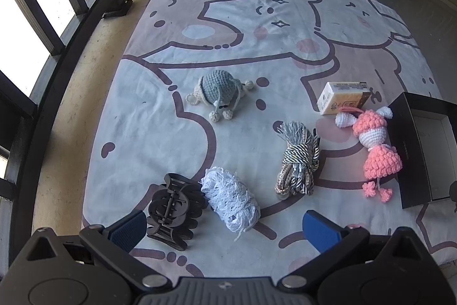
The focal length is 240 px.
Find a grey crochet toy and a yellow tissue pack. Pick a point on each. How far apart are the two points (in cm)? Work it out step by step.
Grey crochet toy: pixel (220, 92), depth: about 31.0 cm
Yellow tissue pack: pixel (342, 97), depth: about 30.2 cm
Offset across the image: about 17.4 cm
Depth offset = 31.0 - 30.2 = 0.8 cm
Straight-line distance = sqrt(offset across the image^2 + depth offset^2) = sqrt(17.4^2 + 0.8^2) = 17.4 cm
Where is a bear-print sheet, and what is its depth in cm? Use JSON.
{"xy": [256, 31], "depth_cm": 41.0}
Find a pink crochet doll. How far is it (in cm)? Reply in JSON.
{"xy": [376, 148], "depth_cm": 29.1}
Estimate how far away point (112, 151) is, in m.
0.334
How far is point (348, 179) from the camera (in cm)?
31.0
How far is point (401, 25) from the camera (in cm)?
46.9
